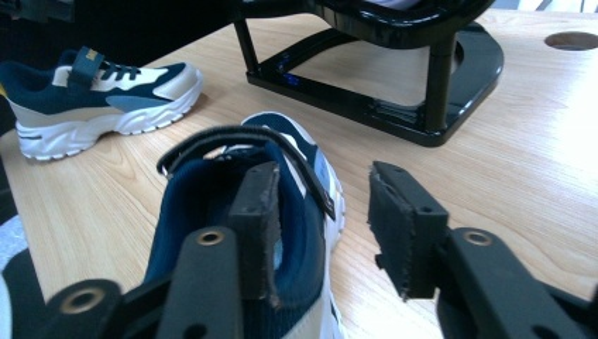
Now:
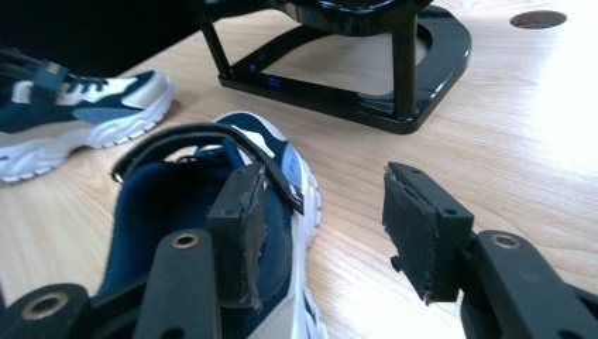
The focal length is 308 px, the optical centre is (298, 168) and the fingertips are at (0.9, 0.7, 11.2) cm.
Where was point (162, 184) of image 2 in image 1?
[202, 180]
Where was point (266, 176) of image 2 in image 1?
[305, 181]
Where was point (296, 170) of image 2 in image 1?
[326, 174]
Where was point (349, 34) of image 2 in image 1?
[386, 46]
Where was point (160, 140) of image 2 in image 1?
[205, 138]
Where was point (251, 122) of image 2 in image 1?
[283, 124]
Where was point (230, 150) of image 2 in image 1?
[274, 153]
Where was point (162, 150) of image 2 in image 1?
[205, 147]
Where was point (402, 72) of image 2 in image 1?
[436, 87]
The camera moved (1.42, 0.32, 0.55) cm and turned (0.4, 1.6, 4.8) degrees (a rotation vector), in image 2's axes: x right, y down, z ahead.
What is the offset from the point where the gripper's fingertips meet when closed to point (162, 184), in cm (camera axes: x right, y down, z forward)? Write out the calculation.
Same point in image 1: (202, 180)
Lens distortion: small
With the camera's turn undone = (202, 180) rotated by (-0.4, -1.6, -4.8) degrees = (194, 191)
Shift in x = 194 - 162 = 32 px
Pixels from centre = 194 - 298 = -104 px
Depth = (focal length * move right - pixels from centre * move ahead) / shift = (308 * 1.42 - (-104) * 0.55) / 32 = (437.36 - (-57.2)) / 32 = 494.56 / 32 = 15.5 cm
Right of the camera = (x - centre x) * depth / focal length = (162 - 298) * 15.5 / 308 = -6.8 cm
Down from the camera = (y - centre y) * depth / focal length = (184 - 168) * 15.5 / 308 = 0.8 cm
Offset = (right, down, depth) - fingertips = (-6.8, 0.8, 15.5) - (0.9, 0.7, 11.2) = (-7.7, 0.1, 4.3) cm
Would closing now pinch that exact spot? no
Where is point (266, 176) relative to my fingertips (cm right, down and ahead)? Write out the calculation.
Same point in image 1: (305, 181)
Lens distortion: small
With the camera's turn undone = (305, 181) rotated by (-0.4, -1.6, -4.8) degrees = (298, 183)
Shift in x = 298 - 266 = 32 px
Pixels from centre = 298 - 298 = 0 px
Depth = (focal length * move right - pixels from centre * move ahead) / shift = (308 * 1.42 - 0 * 0.55) / 32 = (437.36 - 0) / 32 = 437.36 / 32 = 13.7 cm
Right of the camera = (x - centre x) * depth / focal length = (266 - 298) * 13.7 / 308 = -1.4 cm
Down from the camera = (y - centre y) * depth / focal length = (176 - 168) * 13.7 / 308 = 0.4 cm
Offset = (right, down, depth) - fingertips = (-1.4, 0.4, 13.7) - (0.9, 0.7, 11.2) = (-2.3, -0.3, 2.5) cm
Would closing now pinch that exact spot? no
